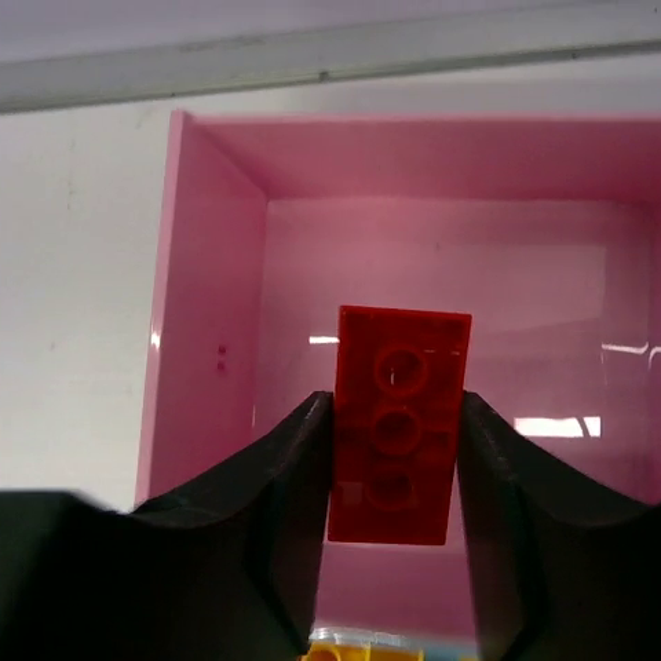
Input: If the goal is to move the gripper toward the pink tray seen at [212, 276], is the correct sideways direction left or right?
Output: Left.
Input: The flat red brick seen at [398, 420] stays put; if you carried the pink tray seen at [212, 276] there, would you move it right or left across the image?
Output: Right.
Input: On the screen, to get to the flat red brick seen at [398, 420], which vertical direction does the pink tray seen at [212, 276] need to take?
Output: Down.
